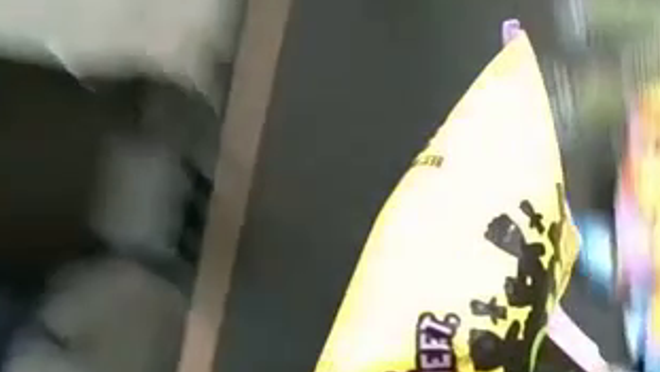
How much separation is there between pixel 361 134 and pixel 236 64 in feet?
0.27

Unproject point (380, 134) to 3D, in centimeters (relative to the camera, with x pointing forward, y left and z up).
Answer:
(33.9, -2.6, 2.4)

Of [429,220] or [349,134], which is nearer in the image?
[429,220]

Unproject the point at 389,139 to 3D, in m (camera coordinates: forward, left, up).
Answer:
(0.337, -0.030, 0.022)

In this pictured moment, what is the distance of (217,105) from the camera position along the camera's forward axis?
364 mm

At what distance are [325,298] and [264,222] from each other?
50 mm

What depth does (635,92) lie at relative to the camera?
1.005 feet

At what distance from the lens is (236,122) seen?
35.9 centimetres

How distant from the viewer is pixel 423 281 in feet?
0.26

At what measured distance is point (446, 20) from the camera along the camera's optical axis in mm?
354

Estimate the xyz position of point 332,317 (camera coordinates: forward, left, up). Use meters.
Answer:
(0.310, -0.001, -0.060)

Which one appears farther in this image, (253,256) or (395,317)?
(253,256)

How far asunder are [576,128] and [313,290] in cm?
14.4

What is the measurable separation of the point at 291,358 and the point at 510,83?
237 mm

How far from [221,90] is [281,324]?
0.420ft

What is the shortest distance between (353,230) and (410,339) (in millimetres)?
246

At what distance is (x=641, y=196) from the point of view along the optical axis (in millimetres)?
272

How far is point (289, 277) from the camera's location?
1.059 feet

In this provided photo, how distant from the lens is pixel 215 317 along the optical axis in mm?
323

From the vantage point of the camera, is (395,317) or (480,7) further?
(480,7)

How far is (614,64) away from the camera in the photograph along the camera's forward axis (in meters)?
0.32
